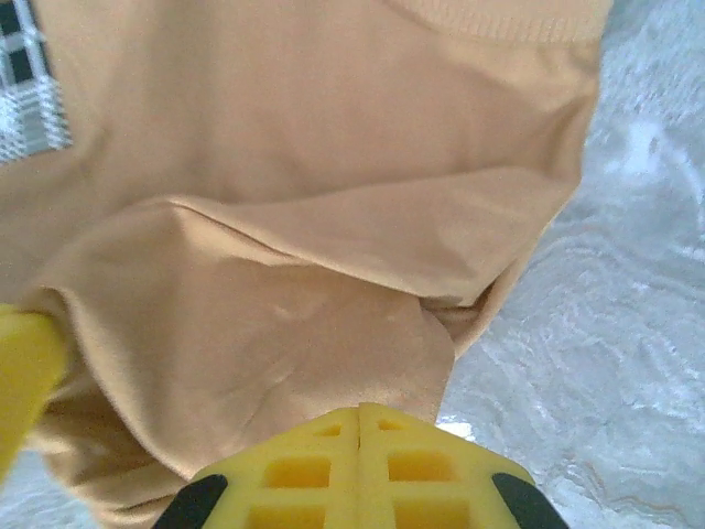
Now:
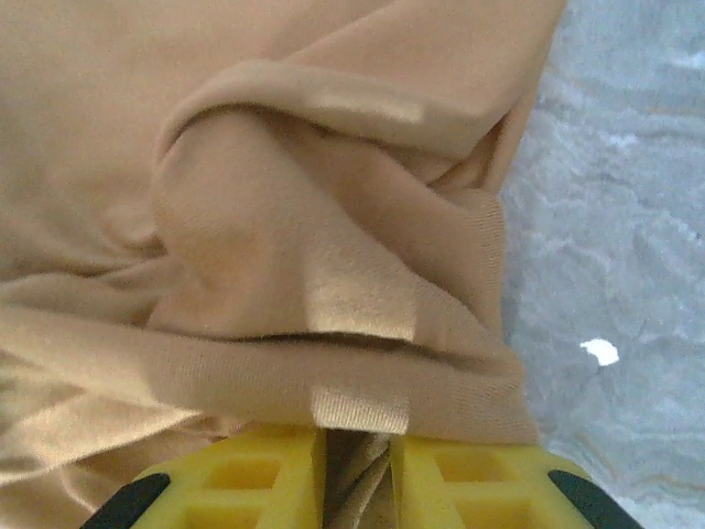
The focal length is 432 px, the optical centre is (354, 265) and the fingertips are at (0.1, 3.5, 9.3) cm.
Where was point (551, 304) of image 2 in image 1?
[584, 376]
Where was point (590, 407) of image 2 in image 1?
[597, 445]
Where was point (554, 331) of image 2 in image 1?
[583, 393]
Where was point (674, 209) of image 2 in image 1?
[664, 332]
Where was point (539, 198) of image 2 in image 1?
[587, 311]
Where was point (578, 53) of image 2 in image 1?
[624, 232]
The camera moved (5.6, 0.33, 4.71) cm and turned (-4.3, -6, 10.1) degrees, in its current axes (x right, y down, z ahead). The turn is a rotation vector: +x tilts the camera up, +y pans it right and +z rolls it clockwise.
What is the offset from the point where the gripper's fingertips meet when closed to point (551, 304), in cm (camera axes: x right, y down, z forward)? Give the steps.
In image 1: (584, 376)
Lens distortion: small
Corrected for the turn = (584, 376) rotated by (4.3, 6, -10.1) degrees = (656, 300)
Shift in x = 656 - 551 = 105 px
Pixels from centre = 656 - 354 = 302 px
Depth = (focal length × move right - pixels from centre × move ahead) / shift = (432 × 5.6 - 302 × 4.71) / 105 = (2419.2 - 1422.42) / 105 = 996.78 / 105 = 9.5 cm
Right of the camera = (x - centre x) × depth / focal length = (551 - 354) × 9.5 / 432 = 4.3 cm
Down from the camera = (y - centre y) × depth / focal length = (304 - 265) × 9.5 / 432 = 0.9 cm
Offset = (right, down, depth) - fingertips = (4.3, 0.9, 9.5) - (0.1, 3.5, 9.3) = (4.2, -2.6, 0.2) cm
Between the fingers? no
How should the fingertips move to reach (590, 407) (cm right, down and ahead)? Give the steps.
In image 1: (597, 445)
Lens distortion: small
Corrected for the turn = (597, 445) rotated by (4.3, 6, -10.1) degrees = (680, 369)
Shift in x = 680 - 590 = 90 px
Pixels from centre = 680 - 354 = 326 px
Depth = (focal length × move right - pixels from centre × move ahead) / shift = (432 × 5.6 - 326 × 4.71) / 90 = (2419.2 - 1535.46) / 90 = 883.74 / 90 = 9.8 cm
Right of the camera = (x - centre x) × depth / focal length = (590 - 354) × 9.8 / 432 = 5.4 cm
Down from the camera = (y - centre y) × depth / focal length = (407 - 265) × 9.8 / 432 = 3.2 cm
Offset = (right, down, depth) - fingertips = (5.4, 3.2, 9.8) - (0.1, 3.5, 9.3) = (5.3, -0.3, 0.5) cm
Between the fingers? no
